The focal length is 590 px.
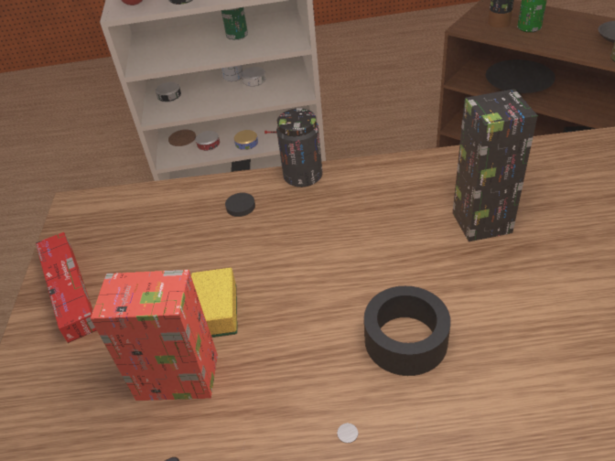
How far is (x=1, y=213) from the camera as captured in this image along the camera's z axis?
2296 millimetres

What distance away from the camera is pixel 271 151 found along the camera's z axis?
2.098m

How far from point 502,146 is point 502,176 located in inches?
2.06

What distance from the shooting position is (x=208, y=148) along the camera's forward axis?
6.970 feet

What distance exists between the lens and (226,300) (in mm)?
810

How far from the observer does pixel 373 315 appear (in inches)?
29.95

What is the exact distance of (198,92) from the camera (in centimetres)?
208.3

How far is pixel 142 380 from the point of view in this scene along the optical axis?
0.720 metres

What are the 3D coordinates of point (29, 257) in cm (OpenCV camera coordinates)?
(-99.0, 9.6, 210.0)

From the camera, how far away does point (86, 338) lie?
83.6 cm

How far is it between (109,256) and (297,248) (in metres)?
0.307

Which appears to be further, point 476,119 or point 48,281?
point 48,281

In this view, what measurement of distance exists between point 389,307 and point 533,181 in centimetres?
38.8

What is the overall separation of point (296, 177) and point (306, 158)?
4.3 cm

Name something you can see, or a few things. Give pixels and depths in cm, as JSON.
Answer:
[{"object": "coin", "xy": [347, 433], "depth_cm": 69.6}, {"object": "box", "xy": [492, 163], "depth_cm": 80.4}]

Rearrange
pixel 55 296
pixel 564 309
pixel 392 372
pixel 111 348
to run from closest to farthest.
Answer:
1. pixel 111 348
2. pixel 392 372
3. pixel 564 309
4. pixel 55 296

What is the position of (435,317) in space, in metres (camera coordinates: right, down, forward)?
(0.165, 0.113, 0.761)

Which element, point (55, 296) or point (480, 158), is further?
point (55, 296)
